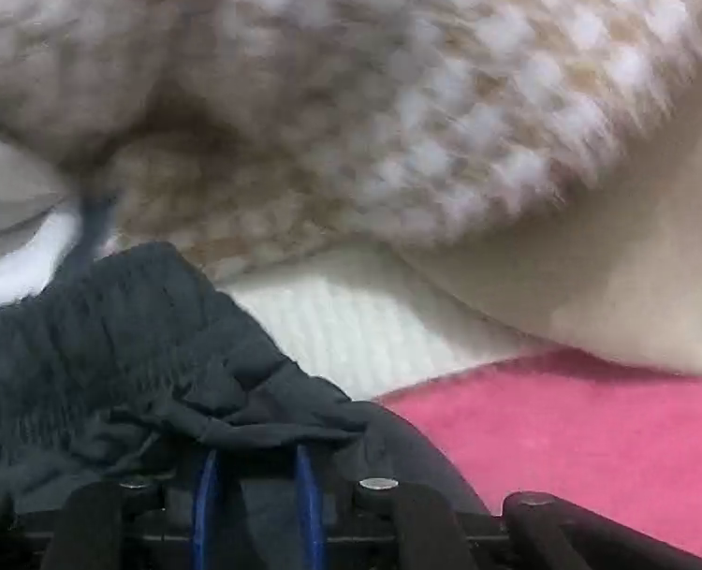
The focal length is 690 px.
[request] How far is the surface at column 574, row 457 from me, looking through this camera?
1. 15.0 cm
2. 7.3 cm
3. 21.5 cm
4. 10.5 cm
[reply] 1
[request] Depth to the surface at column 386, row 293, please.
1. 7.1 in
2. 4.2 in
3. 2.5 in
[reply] 1
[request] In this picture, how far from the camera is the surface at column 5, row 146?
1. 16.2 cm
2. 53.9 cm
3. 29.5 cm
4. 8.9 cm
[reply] 1
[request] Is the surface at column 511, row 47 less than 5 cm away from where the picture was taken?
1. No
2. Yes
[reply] 1
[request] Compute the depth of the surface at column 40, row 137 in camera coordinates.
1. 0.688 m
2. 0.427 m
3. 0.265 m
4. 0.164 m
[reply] 4
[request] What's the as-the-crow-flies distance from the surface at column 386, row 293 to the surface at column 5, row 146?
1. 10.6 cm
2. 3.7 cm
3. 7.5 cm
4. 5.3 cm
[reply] 1
